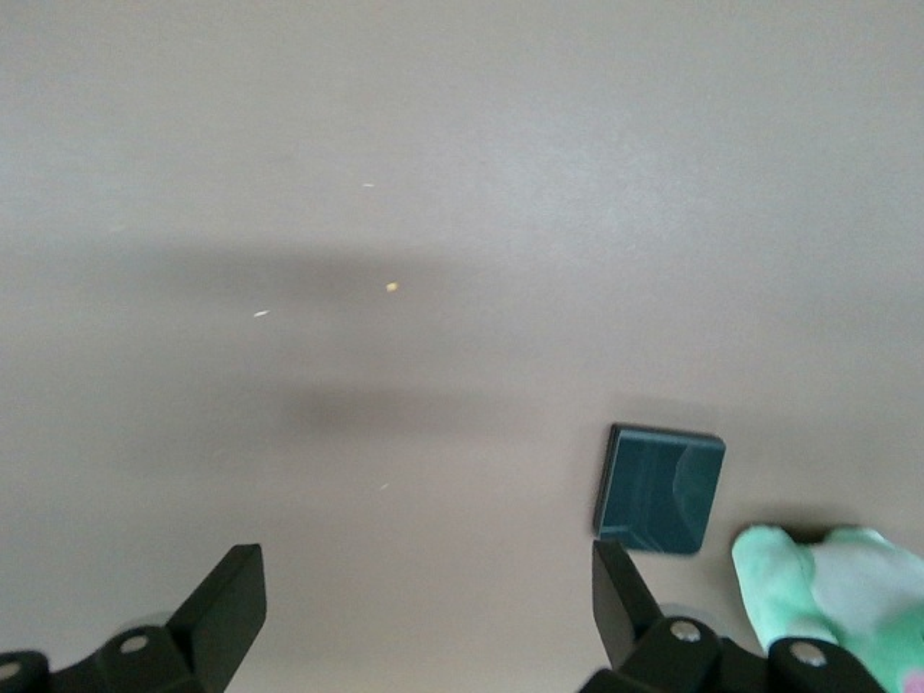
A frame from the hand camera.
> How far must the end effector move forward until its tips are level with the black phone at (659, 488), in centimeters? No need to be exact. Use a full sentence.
Depth-wise, along the approach, the black phone at (659, 488) lies in front of the fingers by 19 centimeters.
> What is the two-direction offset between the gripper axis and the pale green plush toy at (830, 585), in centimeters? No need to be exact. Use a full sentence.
To line the gripper up with the pale green plush toy at (830, 585) in its own frame, it should move 21 centimeters right and 9 centimeters down.
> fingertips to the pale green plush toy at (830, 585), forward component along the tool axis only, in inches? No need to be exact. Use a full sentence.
The approach depth from the fingertips to the pale green plush toy at (830, 585) is about 5 inches.
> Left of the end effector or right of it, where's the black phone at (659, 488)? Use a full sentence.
With respect to the fingers, the black phone at (659, 488) is located on the right.
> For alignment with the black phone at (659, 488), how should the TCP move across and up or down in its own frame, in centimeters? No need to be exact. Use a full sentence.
The sideways and vertical offset from the gripper's axis to the black phone at (659, 488) is 14 centimeters right and 5 centimeters down.
